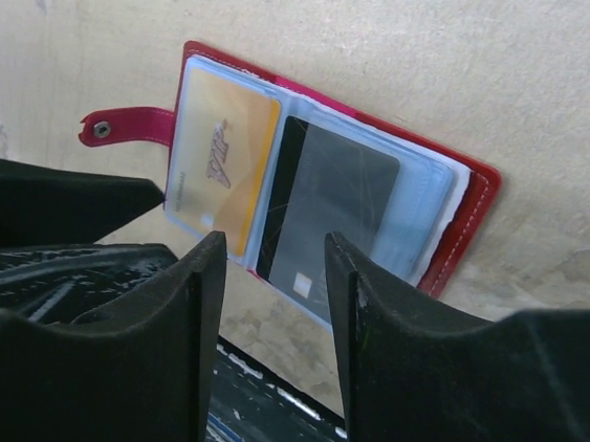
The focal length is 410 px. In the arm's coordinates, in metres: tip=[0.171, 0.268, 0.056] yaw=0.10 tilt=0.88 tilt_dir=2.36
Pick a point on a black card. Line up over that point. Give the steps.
Black card: at (332, 185)
Spot straight below the gripper: (326, 216)
Error right in the picture ≈ 0.002 m
Error up in the picture ≈ 0.014 m
Picture right, in the arm's axes = (cos(yaw), sin(yaw)) = (cos(0.10), sin(0.10)) = (0.995, 0.100)
Picture up, in the arm's axes = (-sin(yaw), cos(yaw)) = (-0.100, 0.995)
Move = error right × picture right + error up × picture up = 0.002 × (0.995, 0.100) + 0.014 × (-0.100, 0.995) = (0.001, 0.014) m
Target = tip + move = (0.171, 0.268) + (0.001, 0.014) = (0.172, 0.282) m
Length of the move = √(0.001² + 0.014²) = 0.014 m
Lined up to begin with (within 0.02 m)? 0.014 < 0.02, so yes
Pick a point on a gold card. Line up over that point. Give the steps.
Gold card: at (225, 128)
Spot straight below the gripper: (326, 216)
Error right in the picture ≈ -0.057 m
Error up in the picture ≈ 0.035 m
Picture right, in the arm's axes = (cos(yaw), sin(yaw)) = (cos(0.10), sin(0.10)) = (0.995, 0.100)
Picture up, in the arm's axes = (-sin(yaw), cos(yaw)) = (-0.100, 0.995)
Move = error right × picture right + error up × picture up = -0.057 × (0.995, 0.100) + 0.035 × (-0.100, 0.995) = (-0.060, 0.029) m
Target = tip + move = (0.171, 0.268) + (-0.060, 0.029) = (0.111, 0.297) m
Length of the move = √((-0.060)² + 0.029²) = 0.067 m
Lined up to begin with (within 0.02 m)? 0.067 ≥ 0.02, so no
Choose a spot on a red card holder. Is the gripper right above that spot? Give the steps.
Red card holder: at (132, 123)
Spot straight below the gripper: (326, 216)
Error right in the picture ≈ -0.112 m
Error up in the picture ≈ 0.036 m
Picture right, in the arm's axes = (cos(yaw), sin(yaw)) = (cos(0.10), sin(0.10)) = (0.995, 0.100)
Picture up, in the arm's axes = (-sin(yaw), cos(yaw)) = (-0.100, 0.995)
Move = error right × picture right + error up × picture up = -0.112 × (0.995, 0.100) + 0.036 × (-0.100, 0.995) = (-0.115, 0.025) m
Target = tip + move = (0.171, 0.268) + (-0.115, 0.025) = (0.056, 0.293) m
Length of the move = √((-0.115)² + 0.025²) = 0.118 m
Lined up (within 0.02 m)? 0.118 ≥ 0.02, so no
